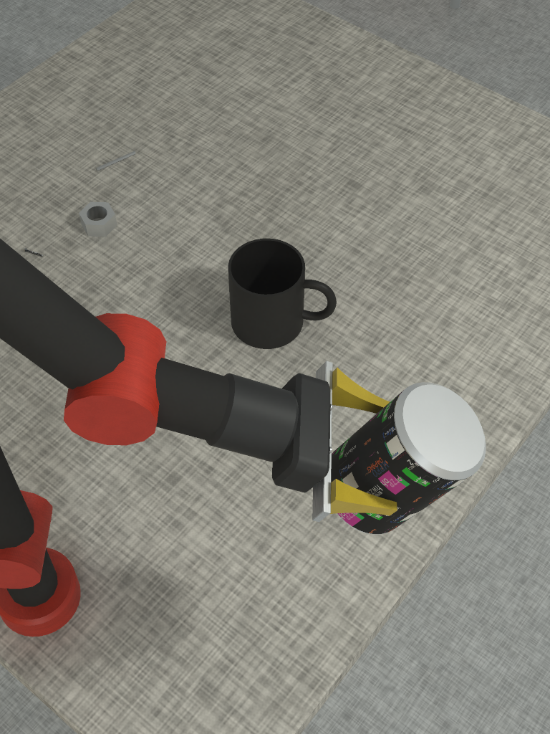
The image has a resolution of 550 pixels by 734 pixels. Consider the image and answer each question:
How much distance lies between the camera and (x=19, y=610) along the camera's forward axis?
908mm

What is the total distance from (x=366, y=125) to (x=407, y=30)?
1.530 m

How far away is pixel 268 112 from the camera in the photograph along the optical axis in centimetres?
135.7

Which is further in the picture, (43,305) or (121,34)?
(121,34)

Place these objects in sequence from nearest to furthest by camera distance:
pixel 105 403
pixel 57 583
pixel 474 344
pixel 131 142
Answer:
pixel 105 403 → pixel 57 583 → pixel 474 344 → pixel 131 142

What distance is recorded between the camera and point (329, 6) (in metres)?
2.793

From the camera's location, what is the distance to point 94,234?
1.220 m

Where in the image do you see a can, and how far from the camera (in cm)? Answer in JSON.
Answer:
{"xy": [410, 454], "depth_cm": 66.1}

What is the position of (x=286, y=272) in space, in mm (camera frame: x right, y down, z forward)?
(13, -107, 1129)

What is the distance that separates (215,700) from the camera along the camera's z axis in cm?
89.6

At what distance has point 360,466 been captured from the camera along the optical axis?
0.704 meters

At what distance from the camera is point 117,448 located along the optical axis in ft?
3.440

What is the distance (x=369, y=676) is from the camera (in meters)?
1.697

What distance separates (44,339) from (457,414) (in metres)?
0.287

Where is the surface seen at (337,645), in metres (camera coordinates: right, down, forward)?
(0.058, 0.257, 0.925)

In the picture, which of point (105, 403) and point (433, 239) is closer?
point (105, 403)

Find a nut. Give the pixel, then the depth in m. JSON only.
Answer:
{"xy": [96, 213], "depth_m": 1.235}

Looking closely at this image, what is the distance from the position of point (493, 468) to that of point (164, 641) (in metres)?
0.376

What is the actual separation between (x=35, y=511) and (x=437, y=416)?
0.361 metres
